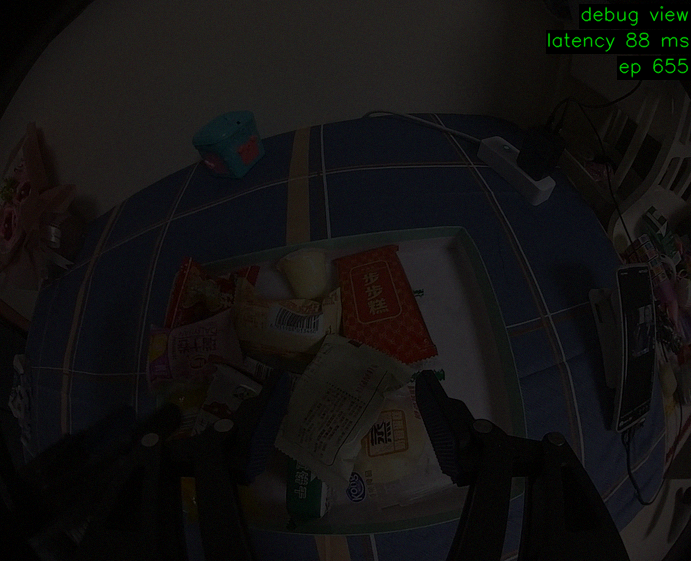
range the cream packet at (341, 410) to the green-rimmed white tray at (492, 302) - 5.7 in.
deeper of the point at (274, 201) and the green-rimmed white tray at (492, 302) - The point at (274, 201).
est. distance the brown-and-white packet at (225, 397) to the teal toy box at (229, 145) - 12.5 in.
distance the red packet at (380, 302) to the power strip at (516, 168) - 10.5 in.
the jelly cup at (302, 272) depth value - 8.5 in.
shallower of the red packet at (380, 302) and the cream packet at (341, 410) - The cream packet.
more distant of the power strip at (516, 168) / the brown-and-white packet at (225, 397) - The power strip.
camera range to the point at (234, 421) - 3.0 in.
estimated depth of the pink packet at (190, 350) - 6.8 in.
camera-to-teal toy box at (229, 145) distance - 11.2 in.
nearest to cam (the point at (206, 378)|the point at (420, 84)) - The point at (206, 378).
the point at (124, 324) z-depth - 10.1 in.
